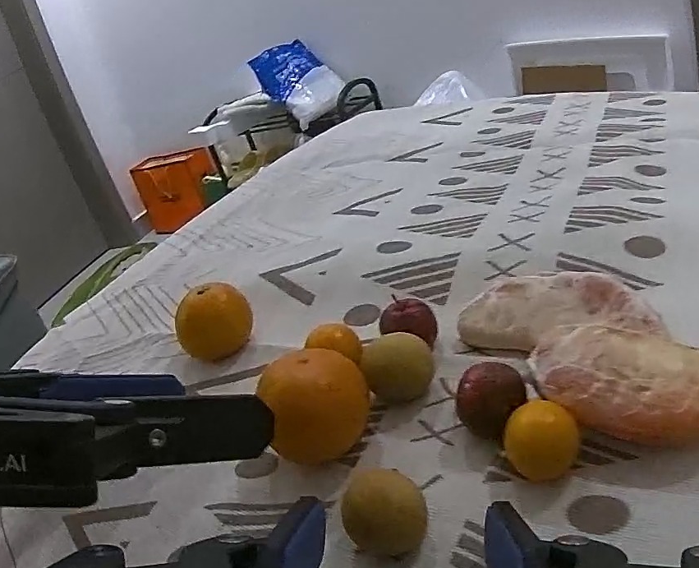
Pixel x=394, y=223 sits 13.8 in from the camera.
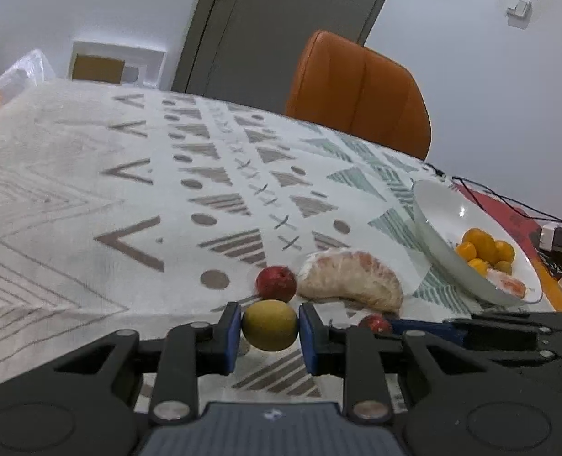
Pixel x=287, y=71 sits 64.0 in from the camera.
